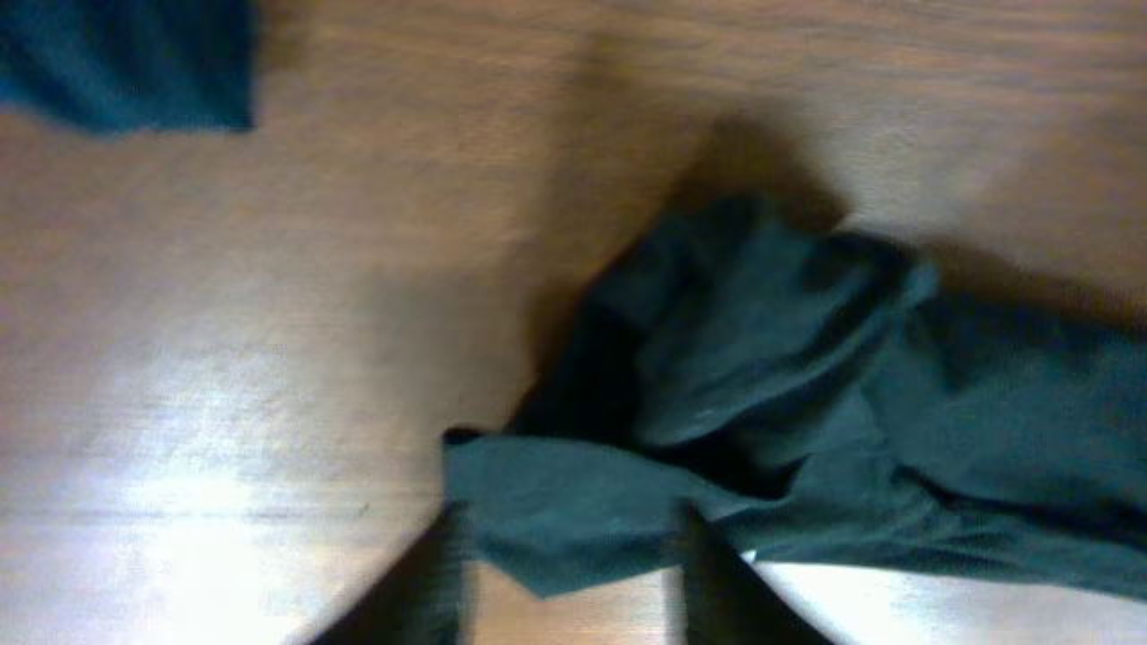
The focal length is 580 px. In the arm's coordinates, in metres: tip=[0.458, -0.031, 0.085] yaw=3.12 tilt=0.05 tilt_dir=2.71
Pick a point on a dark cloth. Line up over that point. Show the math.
Dark cloth: at (893, 423)
Spot straight below the gripper: (559, 296)
Offset right in the picture ≈ 0.094 m
Offset up in the picture ≈ -0.026 m
Picture right, in the arm's axes = (cos(yaw), sin(yaw)) = (cos(3.12), sin(3.12)) = (-1.000, 0.022)
Picture up, in the arm's axes = (-sin(yaw), cos(yaw)) = (-0.022, -1.000)
Move = offset right × picture right + offset up × picture up = 0.094 × (-1.000, 0.022) + (-0.026) × (-0.022, -1.000) = (-0.093, 0.028) m
Goal = tip + move = (0.458, -0.031) + (-0.093, 0.028) = (0.365, -0.003) m
Length of the move = √((-0.093)² + 0.028²) = 0.097 m
Lined up already (within 0.02 m)? 0.097 ≥ 0.02, so no
